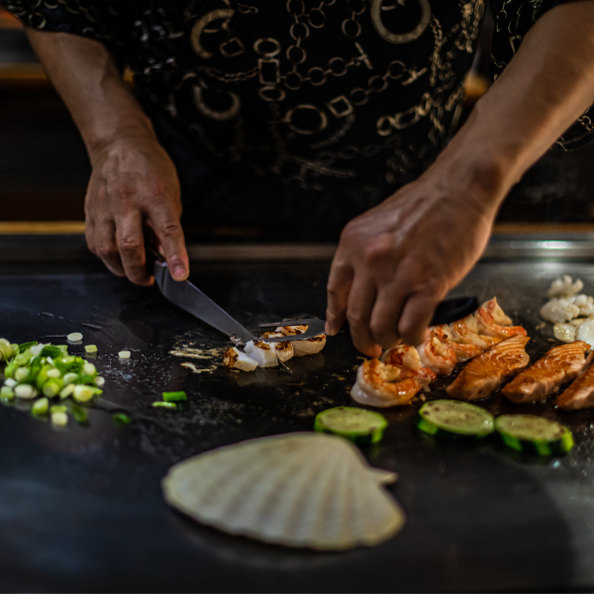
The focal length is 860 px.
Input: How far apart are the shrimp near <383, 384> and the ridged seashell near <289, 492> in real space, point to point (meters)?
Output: About 0.12 meters, straight-line.
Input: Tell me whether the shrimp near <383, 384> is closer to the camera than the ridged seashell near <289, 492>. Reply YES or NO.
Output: NO.
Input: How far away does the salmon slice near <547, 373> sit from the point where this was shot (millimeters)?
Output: 604 millimeters.
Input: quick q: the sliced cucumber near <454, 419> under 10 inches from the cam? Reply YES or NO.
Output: NO.
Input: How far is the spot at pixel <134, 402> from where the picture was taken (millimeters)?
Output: 576 millimeters, roughly.
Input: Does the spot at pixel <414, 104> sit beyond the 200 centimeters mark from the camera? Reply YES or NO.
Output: NO.
